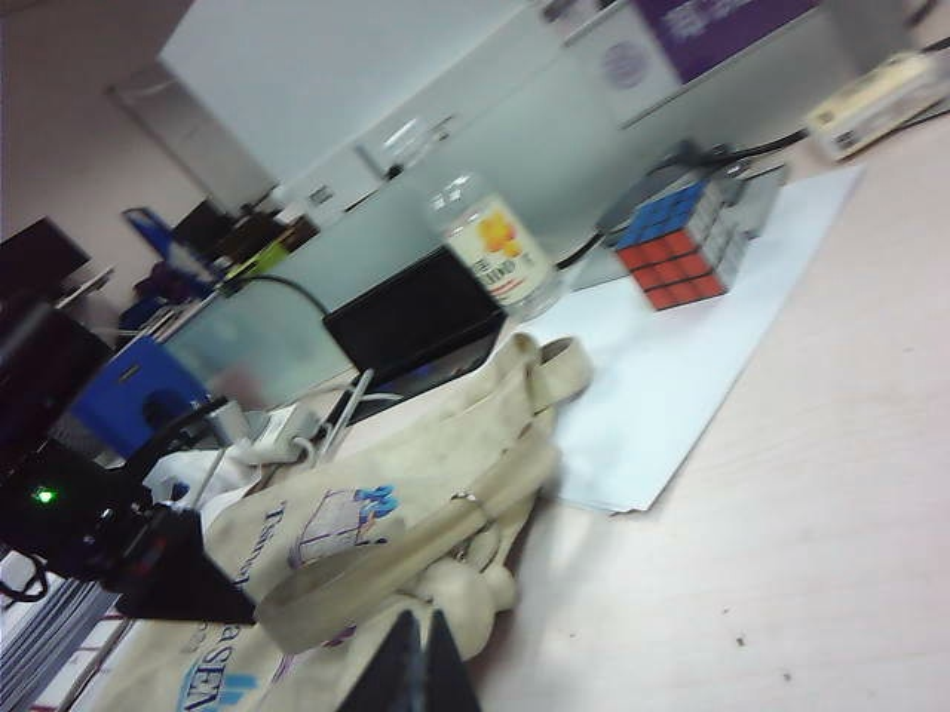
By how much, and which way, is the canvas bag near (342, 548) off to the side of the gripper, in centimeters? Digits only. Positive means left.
+8.8
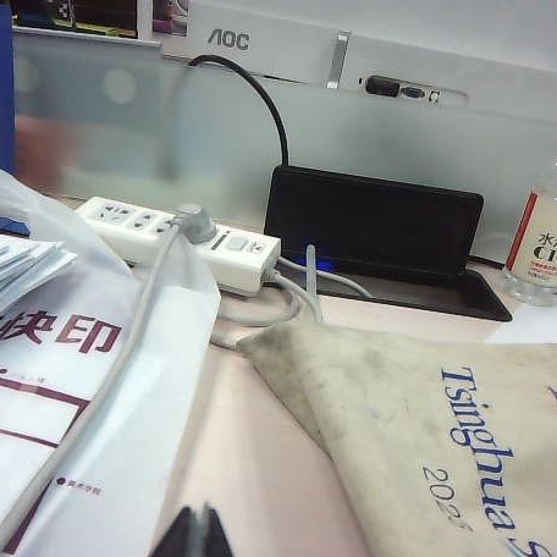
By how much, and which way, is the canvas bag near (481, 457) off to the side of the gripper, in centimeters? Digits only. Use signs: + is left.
-13.2
